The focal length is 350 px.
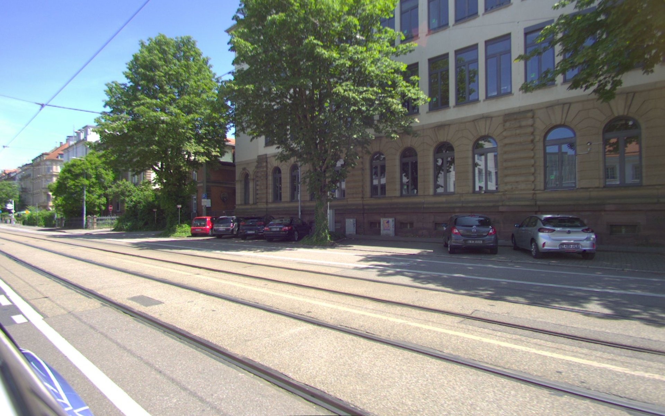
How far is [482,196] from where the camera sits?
59.5 ft

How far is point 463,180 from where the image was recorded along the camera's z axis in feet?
61.7

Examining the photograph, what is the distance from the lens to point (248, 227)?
2144 cm

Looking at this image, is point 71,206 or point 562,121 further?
point 71,206

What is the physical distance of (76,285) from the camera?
8.20 metres

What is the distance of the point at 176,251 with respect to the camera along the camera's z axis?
16959 millimetres

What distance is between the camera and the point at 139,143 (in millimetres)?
24071

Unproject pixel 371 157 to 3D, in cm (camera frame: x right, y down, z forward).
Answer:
(238, -259, 1857)

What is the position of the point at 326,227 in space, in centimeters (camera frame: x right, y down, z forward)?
(-2, 103, 1799)

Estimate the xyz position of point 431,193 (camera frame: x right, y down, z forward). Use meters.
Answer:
(6.04, -0.73, 20.06)

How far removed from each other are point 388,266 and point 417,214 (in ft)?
32.4

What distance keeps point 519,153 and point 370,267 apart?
1112cm

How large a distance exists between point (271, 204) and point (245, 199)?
5.38 metres

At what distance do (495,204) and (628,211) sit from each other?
16.7 ft

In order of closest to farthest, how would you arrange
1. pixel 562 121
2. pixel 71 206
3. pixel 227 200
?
pixel 562 121 → pixel 227 200 → pixel 71 206

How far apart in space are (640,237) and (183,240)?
26.2 metres

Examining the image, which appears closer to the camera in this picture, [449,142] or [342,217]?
[449,142]

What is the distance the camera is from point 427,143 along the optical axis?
2021 cm

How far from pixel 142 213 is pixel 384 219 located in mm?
26121

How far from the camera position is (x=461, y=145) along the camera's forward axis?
61.9 ft

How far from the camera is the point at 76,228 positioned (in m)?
46.8

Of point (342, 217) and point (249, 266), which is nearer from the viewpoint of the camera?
point (249, 266)

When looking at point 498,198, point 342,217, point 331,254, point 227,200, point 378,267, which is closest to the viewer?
point 378,267
